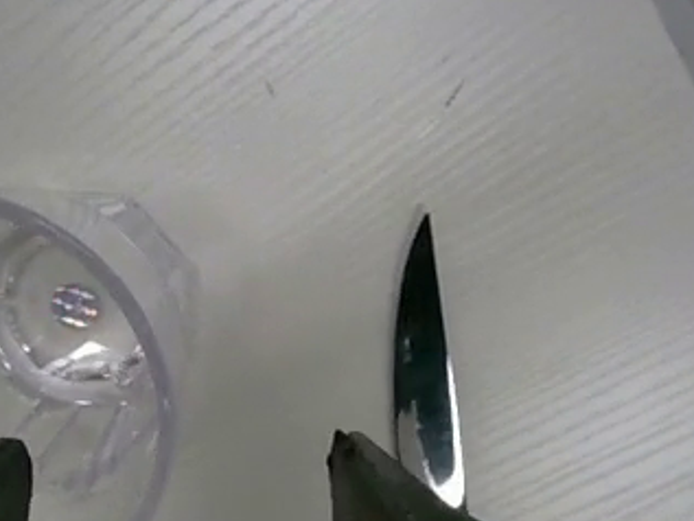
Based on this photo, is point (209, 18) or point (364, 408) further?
point (364, 408)

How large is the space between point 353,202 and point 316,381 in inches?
2.03

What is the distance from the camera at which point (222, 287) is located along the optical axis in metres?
0.240

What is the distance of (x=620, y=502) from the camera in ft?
0.837

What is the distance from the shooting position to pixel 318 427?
9.78 inches

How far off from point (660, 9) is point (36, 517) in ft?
0.728

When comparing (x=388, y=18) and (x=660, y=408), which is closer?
(x=388, y=18)

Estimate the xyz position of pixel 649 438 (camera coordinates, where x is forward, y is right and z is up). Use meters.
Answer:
(0.252, 0.083, -0.050)

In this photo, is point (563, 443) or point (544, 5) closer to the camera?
point (544, 5)

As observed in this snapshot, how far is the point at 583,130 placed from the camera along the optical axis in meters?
0.236

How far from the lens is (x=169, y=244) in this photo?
23.7 cm

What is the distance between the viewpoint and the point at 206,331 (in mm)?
243

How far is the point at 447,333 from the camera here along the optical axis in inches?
9.64

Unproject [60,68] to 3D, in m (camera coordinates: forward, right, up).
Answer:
(0.228, -0.077, 0.051)

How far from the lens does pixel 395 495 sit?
4.35 inches

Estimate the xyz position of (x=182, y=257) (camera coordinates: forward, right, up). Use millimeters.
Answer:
(238, -46, 1)

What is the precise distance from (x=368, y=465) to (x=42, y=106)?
0.503ft

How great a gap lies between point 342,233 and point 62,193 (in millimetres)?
78

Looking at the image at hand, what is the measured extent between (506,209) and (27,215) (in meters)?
0.130

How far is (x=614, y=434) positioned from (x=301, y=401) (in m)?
0.088

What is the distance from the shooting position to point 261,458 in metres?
0.249
